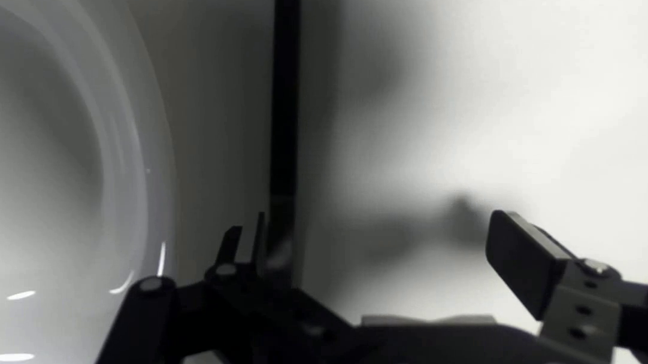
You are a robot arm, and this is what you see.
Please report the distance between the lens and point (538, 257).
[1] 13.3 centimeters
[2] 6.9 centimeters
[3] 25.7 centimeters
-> 1
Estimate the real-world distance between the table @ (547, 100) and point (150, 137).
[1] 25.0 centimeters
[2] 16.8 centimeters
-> 2
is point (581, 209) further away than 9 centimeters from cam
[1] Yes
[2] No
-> 1
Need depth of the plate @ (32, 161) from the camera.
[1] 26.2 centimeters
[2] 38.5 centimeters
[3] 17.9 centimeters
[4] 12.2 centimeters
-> 3
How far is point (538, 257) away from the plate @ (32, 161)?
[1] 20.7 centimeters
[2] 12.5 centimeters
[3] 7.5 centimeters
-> 1
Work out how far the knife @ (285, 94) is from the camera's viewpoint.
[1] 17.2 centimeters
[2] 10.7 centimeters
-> 1
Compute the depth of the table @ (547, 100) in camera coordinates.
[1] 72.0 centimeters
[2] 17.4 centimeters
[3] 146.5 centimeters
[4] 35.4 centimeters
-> 2
